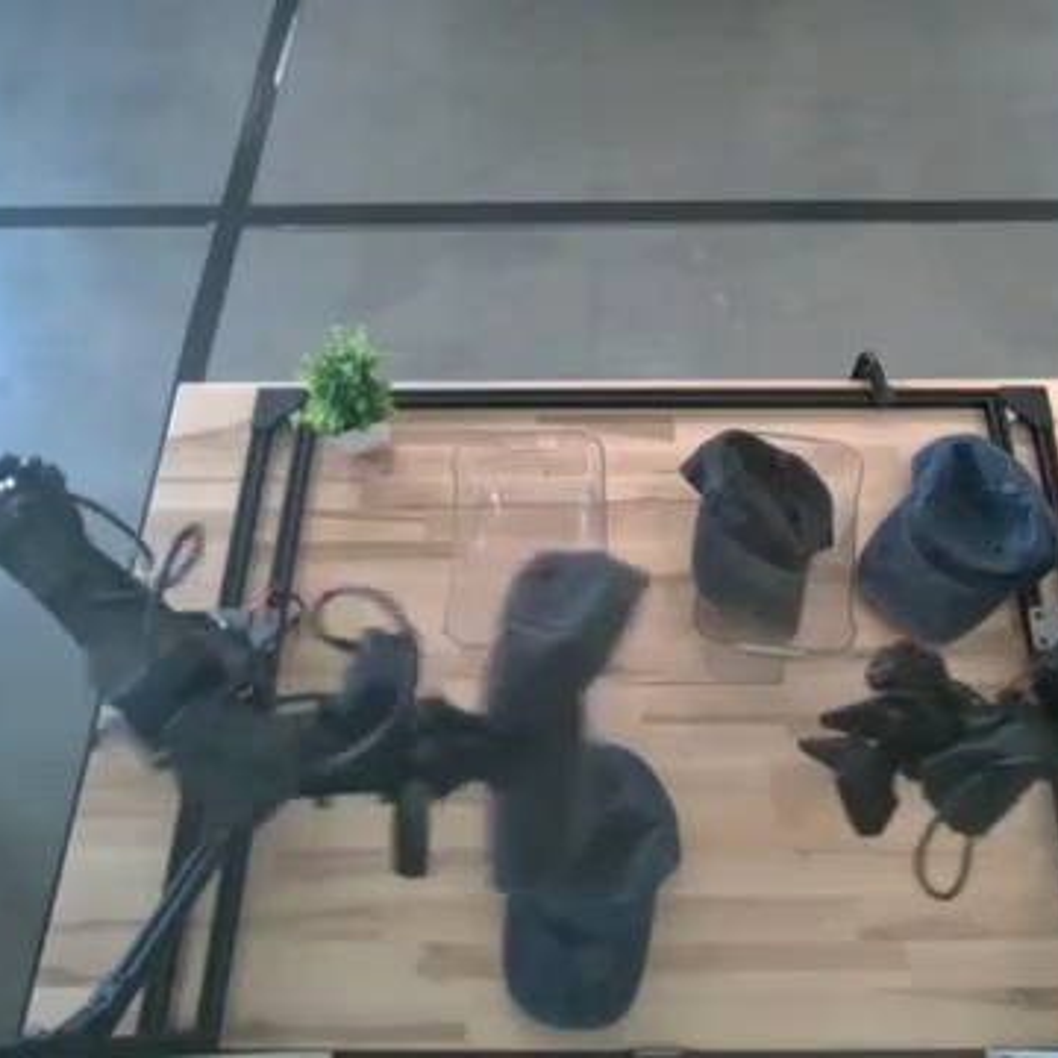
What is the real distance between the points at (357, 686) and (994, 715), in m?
0.471
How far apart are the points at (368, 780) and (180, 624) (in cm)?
15.4
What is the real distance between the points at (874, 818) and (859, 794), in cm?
2.4
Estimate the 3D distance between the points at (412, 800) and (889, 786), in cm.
38.0
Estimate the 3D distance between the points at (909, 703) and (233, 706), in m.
0.473
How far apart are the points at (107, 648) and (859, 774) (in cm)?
53.0
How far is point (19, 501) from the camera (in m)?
0.638
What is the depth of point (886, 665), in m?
0.736
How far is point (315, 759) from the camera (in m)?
0.584
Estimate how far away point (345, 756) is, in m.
0.588
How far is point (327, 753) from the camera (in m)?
0.583
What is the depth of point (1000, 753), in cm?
62.7
